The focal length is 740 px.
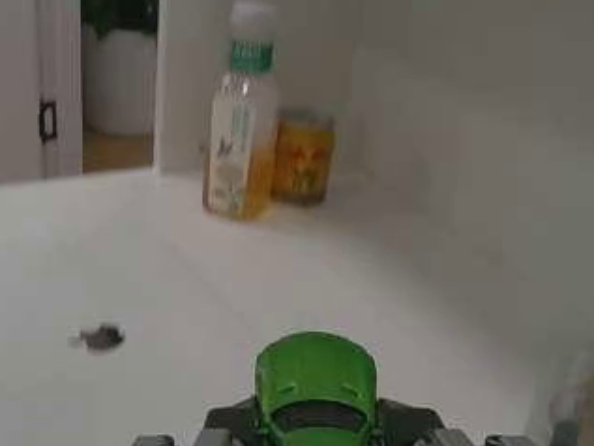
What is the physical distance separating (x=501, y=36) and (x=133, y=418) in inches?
17.80

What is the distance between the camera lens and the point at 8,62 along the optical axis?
1.999m

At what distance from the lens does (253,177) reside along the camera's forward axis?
0.679 meters

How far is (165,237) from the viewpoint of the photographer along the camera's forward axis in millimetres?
655

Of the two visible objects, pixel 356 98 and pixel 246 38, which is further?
pixel 356 98

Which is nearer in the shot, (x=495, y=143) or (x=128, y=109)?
(x=495, y=143)

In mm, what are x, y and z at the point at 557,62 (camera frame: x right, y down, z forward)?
(214, -131, 611)

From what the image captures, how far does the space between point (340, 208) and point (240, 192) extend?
124 millimetres

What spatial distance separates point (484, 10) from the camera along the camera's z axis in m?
0.668

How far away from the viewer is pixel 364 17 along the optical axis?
81.1 cm

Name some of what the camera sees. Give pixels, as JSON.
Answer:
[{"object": "small green toy car", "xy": [315, 409]}]

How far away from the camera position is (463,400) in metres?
0.514

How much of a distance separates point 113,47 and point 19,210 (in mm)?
1957

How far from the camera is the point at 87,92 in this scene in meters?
2.551

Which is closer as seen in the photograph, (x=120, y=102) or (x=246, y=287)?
(x=246, y=287)

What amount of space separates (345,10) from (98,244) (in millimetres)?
381

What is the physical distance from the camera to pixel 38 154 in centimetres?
212.4

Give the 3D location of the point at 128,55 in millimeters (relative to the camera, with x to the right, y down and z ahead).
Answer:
(-580, -574, 2528)
